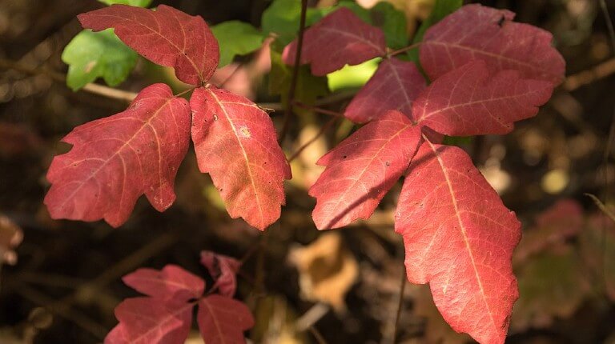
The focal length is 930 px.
Question: How long is the red leaf at x=122, y=159, as best you can tell? Roughly is fine.
Answer: about 7 cm

Question: Compared to 1.8 cm, is the red leaf at x=122, y=159 wider?
Answer: yes

Question: Compute the norm of the vector from the red leaf at x=122, y=159 to the green leaflet at x=98, y=58. Roughly is fine.
Answer: about 12 cm

